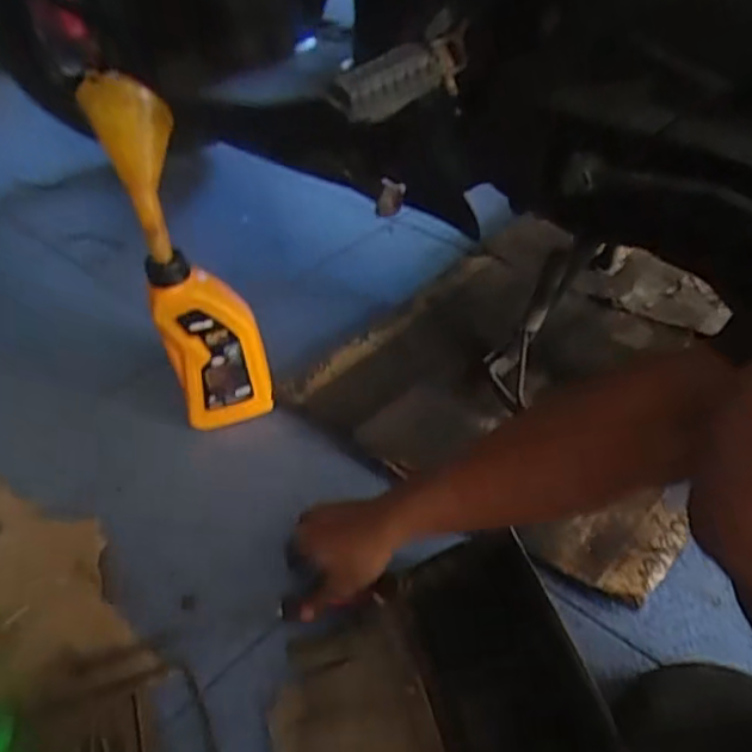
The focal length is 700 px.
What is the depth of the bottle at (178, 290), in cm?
71.9
